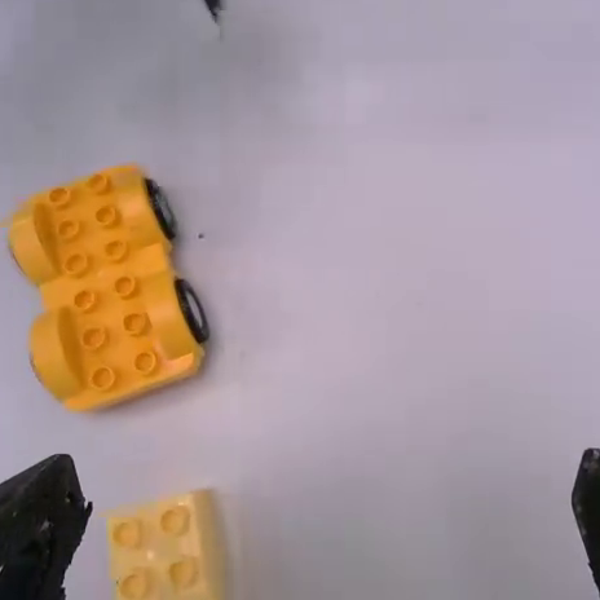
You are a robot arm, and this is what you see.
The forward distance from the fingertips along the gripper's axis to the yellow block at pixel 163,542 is 4.5 cm.
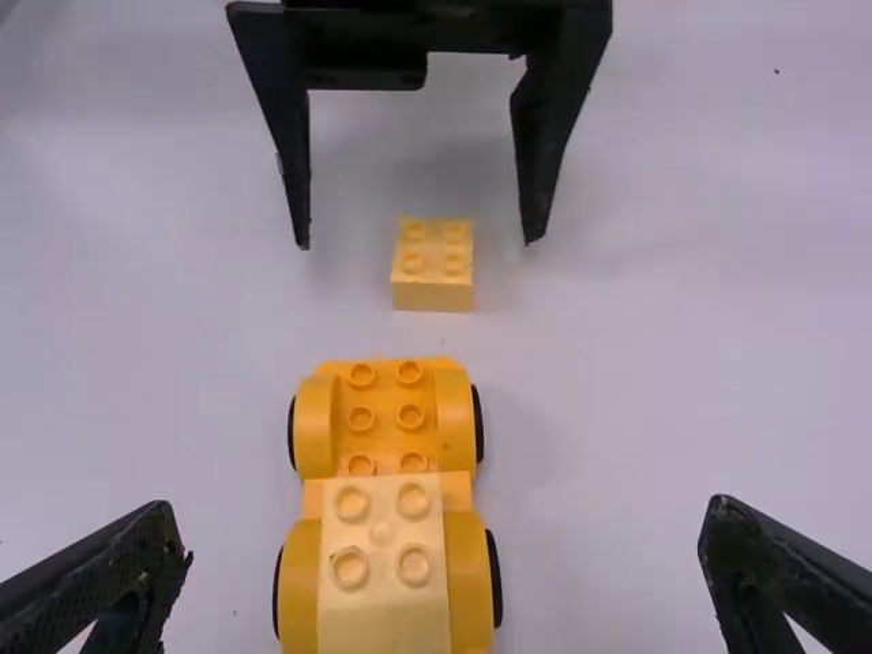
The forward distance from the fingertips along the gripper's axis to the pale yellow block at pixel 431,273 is 12.7 cm.
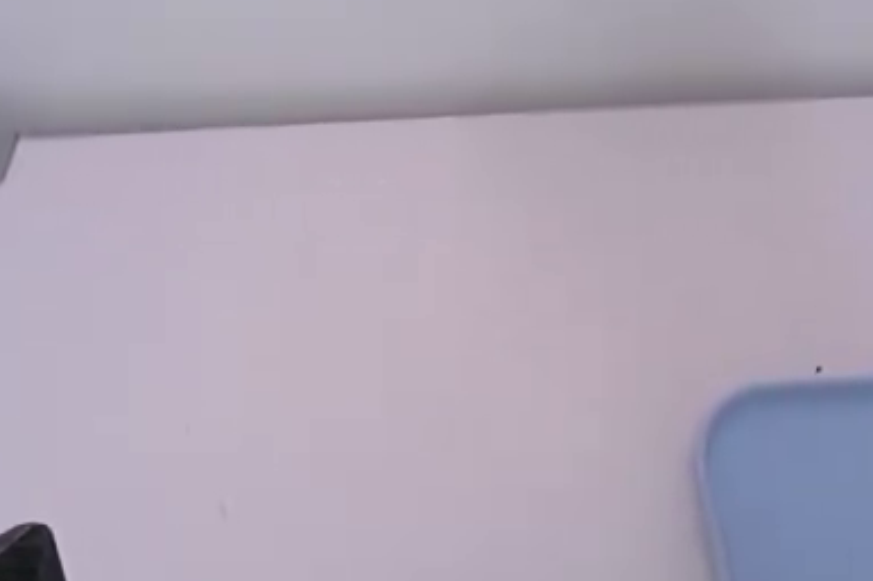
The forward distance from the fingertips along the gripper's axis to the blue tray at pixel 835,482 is 19.9 cm.
